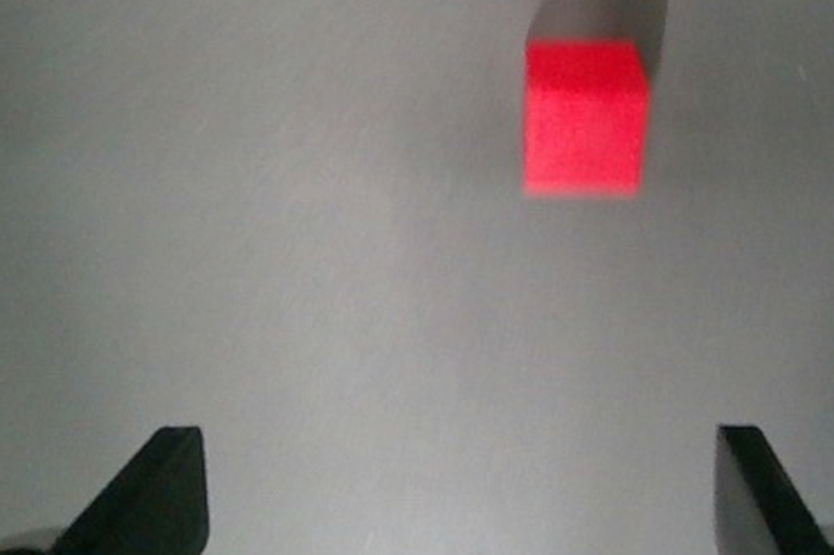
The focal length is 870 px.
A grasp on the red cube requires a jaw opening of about 3.5 centimeters.
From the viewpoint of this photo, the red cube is 24.8 centimeters away.
